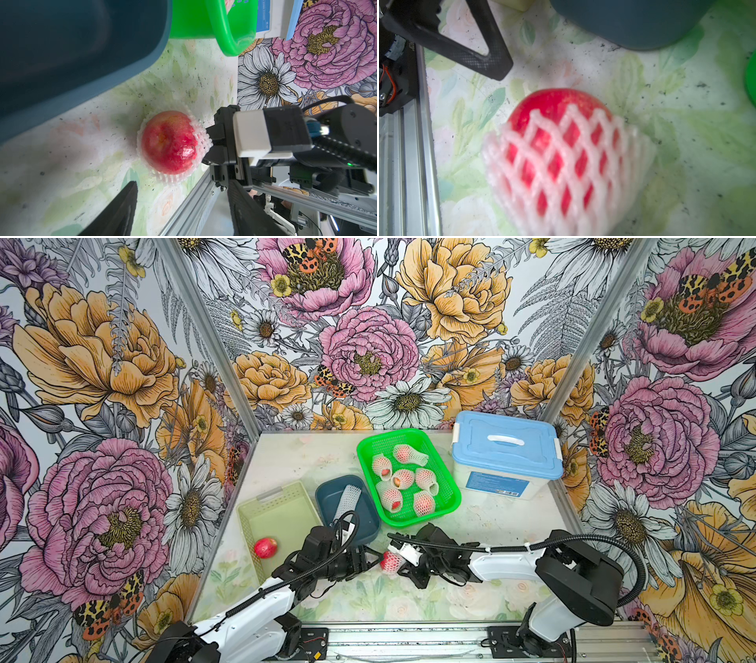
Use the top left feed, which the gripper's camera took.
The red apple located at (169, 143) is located 39 millimeters from the end effector's fingertips.
